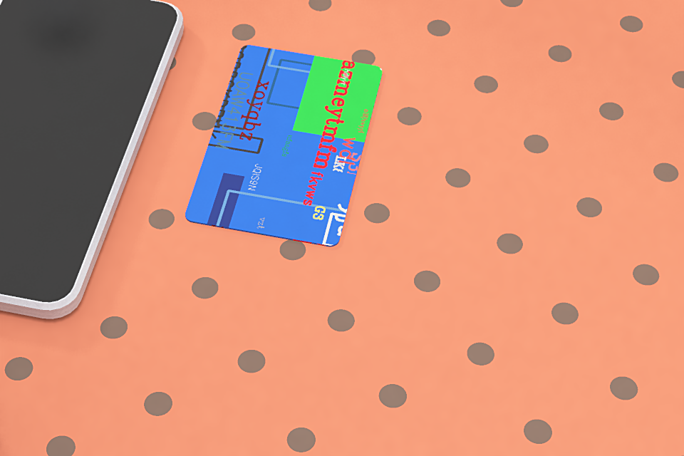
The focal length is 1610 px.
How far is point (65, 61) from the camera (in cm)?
58.4
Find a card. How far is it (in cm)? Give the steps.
Location: (286, 146)
Opposite edges: (215, 126), (358, 163)
Apparent size = √((358 − 215)² + (163 − 126)²) = 148 px
Real size ≈ 5.4 cm
Distance = focal length × real size ÷ apparent size = 1610 × 5.4 ÷ 148 = 58.7 cm
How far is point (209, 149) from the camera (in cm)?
57.0
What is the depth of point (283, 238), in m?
0.547
